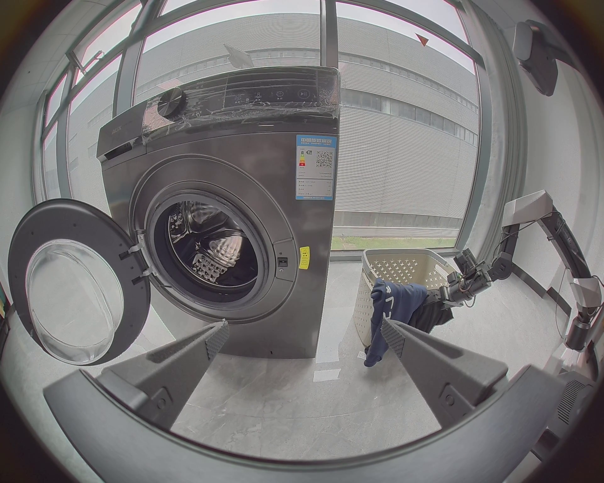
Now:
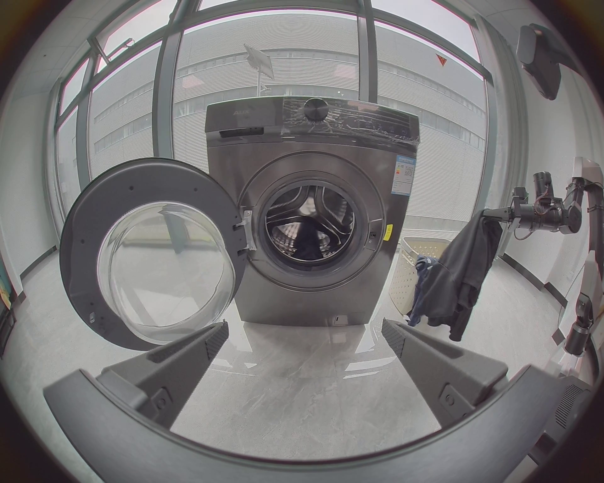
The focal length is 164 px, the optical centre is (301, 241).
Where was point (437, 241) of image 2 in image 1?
[417, 253]
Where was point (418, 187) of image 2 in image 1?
[399, 184]
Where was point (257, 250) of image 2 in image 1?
[161, 276]
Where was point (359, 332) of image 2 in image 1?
[302, 367]
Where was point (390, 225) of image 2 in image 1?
[304, 248]
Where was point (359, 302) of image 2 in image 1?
[293, 338]
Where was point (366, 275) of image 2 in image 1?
[289, 311]
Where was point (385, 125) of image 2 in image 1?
[267, 92]
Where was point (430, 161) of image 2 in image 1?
[413, 154]
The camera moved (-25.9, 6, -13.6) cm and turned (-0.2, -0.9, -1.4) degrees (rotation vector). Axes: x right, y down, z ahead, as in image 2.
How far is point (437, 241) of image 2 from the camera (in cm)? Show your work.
In image 1: (417, 253)
Lens distortion: too large to triangulate
Depth ≈ 78.8 cm
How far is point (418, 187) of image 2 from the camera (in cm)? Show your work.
In image 1: (399, 184)
Lens distortion: too large to triangulate
Depth ≈ 118.0 cm
